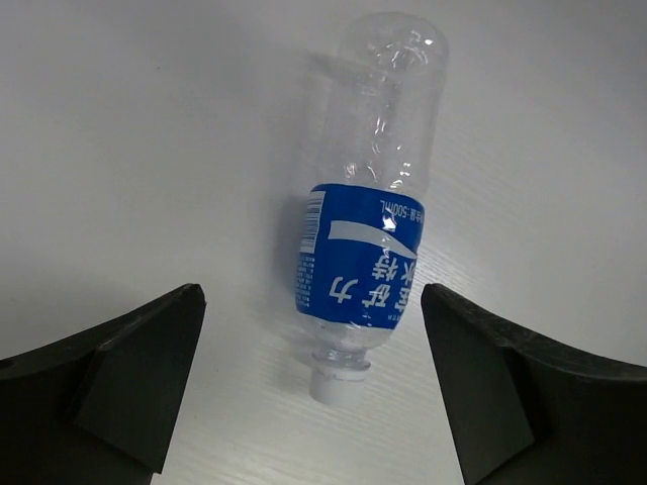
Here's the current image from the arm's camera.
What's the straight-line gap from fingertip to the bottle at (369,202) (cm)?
6.5 cm.
